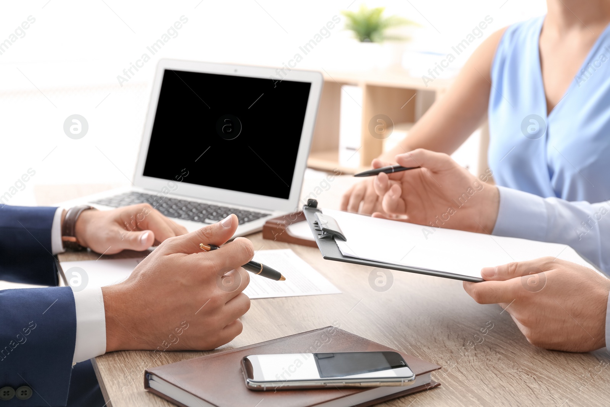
The width of the laptop is 28 cm.
Comparing the smartphone and the laptop keyboard, the one that measures more along its longest axis is the laptop keyboard.
